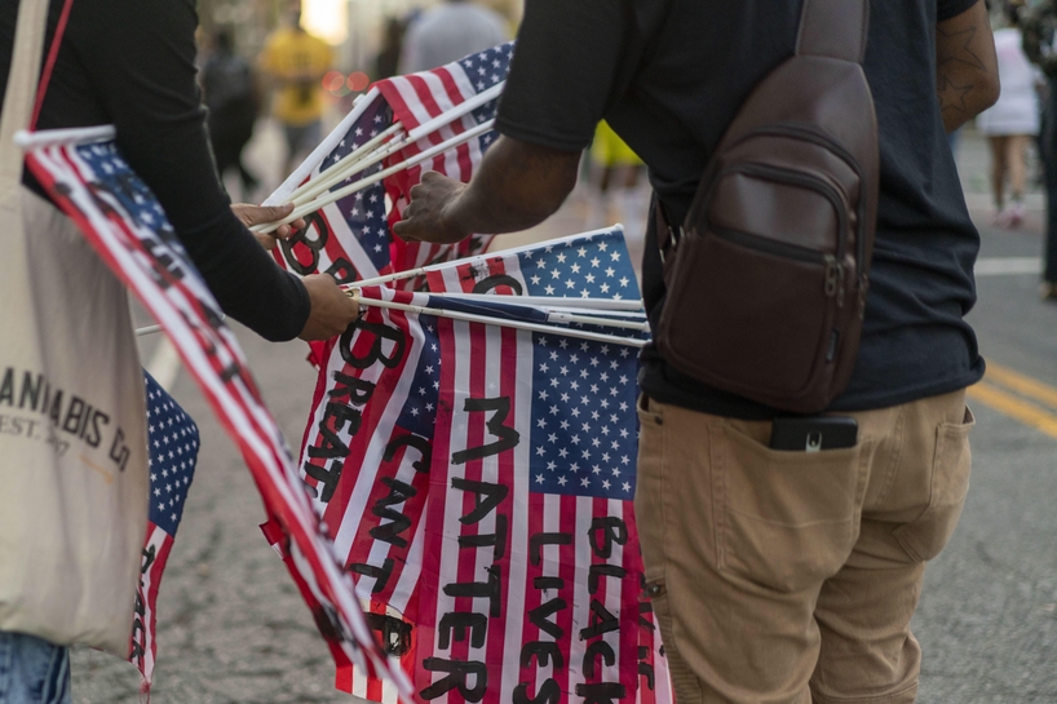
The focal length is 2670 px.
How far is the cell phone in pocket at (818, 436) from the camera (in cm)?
367.2
